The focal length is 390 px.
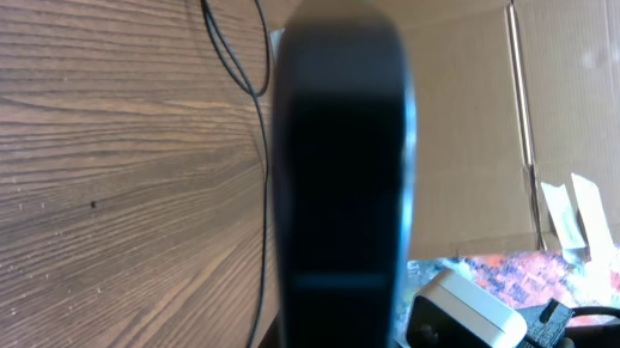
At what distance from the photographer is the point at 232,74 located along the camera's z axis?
0.492m

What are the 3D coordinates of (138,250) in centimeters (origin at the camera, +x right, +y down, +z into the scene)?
(-13.4, 6.0, 31.3)

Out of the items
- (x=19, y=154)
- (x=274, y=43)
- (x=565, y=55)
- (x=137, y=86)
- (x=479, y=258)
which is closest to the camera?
(x=19, y=154)

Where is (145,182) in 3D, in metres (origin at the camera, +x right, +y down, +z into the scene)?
(-0.136, 0.007, 0.332)

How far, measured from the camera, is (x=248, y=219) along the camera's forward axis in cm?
48.3

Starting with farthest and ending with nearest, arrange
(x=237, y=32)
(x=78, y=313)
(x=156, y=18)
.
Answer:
(x=237, y=32) > (x=156, y=18) > (x=78, y=313)

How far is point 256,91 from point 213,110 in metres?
0.126

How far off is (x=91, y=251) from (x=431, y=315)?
230 mm

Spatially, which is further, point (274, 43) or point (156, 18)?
point (274, 43)

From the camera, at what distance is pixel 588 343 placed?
0.679 feet

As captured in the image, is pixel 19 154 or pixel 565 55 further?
pixel 565 55

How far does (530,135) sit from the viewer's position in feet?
2.911

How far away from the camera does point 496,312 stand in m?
0.154

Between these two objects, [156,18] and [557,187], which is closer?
[156,18]

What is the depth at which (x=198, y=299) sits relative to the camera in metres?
0.373

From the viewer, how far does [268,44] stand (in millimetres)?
615

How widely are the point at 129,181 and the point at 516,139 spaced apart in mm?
867

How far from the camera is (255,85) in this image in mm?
553

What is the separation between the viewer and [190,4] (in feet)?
1.405

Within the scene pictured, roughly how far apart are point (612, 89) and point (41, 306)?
1.054 metres

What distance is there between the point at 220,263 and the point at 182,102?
0.170 metres

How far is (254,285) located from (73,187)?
25.6cm

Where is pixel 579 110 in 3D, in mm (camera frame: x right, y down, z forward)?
(621, -146, 847)
